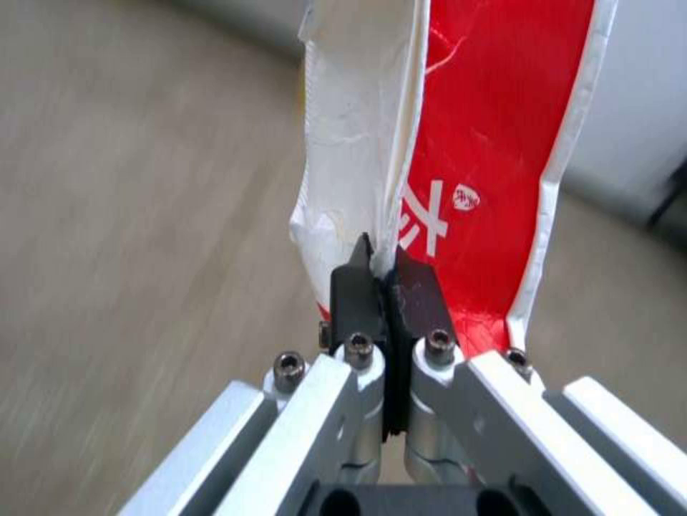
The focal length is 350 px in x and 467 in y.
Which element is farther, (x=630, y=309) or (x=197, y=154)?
(x=630, y=309)

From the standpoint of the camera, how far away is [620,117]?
1385mm

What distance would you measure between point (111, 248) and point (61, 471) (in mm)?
252

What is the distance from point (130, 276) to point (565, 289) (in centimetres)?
95.1

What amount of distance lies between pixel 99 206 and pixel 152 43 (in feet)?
2.009

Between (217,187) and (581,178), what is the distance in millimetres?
1513

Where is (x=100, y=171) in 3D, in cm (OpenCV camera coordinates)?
(-42.5, -11.3, 60.5)

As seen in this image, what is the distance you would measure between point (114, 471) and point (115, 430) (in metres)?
0.036

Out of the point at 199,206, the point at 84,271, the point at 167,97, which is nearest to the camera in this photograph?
the point at 84,271

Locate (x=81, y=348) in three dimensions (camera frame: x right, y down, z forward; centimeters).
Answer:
(-31.4, 8.1, 41.5)

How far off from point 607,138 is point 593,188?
158mm

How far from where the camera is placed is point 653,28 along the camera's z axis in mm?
1251

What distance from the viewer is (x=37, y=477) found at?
0.331 m

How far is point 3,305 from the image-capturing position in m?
0.415

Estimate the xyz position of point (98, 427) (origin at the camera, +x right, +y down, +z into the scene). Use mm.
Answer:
(-263, 136, 371)

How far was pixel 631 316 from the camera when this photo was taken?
0.903m

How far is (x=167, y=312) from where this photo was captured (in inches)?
18.98

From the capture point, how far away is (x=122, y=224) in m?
0.549

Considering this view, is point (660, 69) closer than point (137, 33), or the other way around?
point (137, 33)

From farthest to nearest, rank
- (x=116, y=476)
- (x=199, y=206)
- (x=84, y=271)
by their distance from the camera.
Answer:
(x=199, y=206), (x=84, y=271), (x=116, y=476)

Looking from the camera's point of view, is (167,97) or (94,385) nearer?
(94,385)

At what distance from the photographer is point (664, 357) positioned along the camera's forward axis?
82.3 cm

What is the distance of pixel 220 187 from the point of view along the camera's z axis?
689mm
